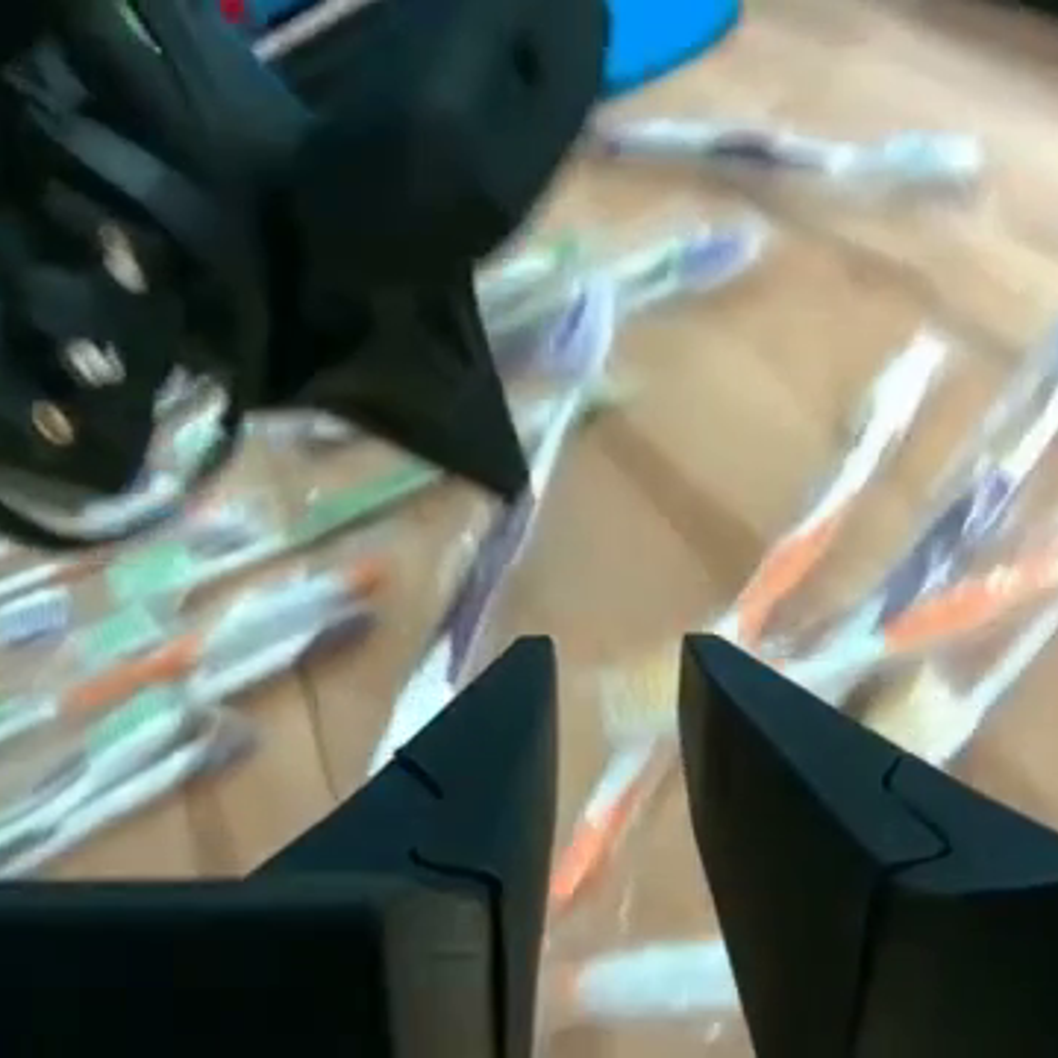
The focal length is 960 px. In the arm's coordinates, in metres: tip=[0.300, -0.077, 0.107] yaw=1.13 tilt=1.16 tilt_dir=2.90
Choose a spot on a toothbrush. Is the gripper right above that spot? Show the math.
Toothbrush: at (586, 333)
Spot straight below the gripper: (837, 988)
Gap right in the image ~ -0.043 m
Gap up in the image ~ 0.225 m
Image right, in the arm's axes = (cos(yaw), sin(yaw)) = (cos(1.13), sin(1.13)) = (0.427, 0.904)
Image up, in the arm's axes = (-sin(yaw), cos(yaw)) = (-0.904, 0.427)
Move = gap right * image right + gap up * image up = -0.043 * (0.427, 0.904) + 0.225 * (-0.904, 0.427) = (-0.222, 0.057) m
Goal = tip + move = (0.300, -0.077) + (-0.222, 0.057) = (0.078, -0.020) m
Distance to move = sqrt((-0.222)**2 + 0.057**2) = 0.229 m
Lined up (within 0.02 m)? 0.229 >= 0.02, so no
